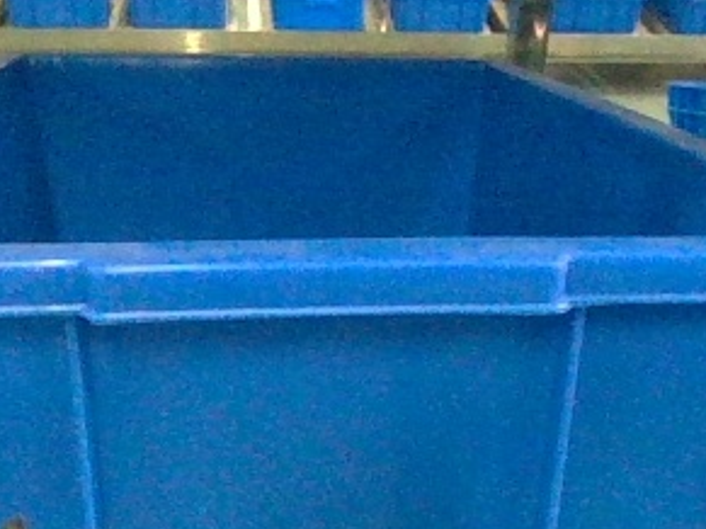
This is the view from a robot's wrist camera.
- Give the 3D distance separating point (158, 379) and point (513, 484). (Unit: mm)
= 107
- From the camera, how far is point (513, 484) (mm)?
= 283
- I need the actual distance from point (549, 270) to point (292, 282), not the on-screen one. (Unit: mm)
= 65
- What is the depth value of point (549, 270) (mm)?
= 250
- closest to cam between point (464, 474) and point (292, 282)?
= point (292, 282)
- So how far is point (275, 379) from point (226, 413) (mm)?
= 17
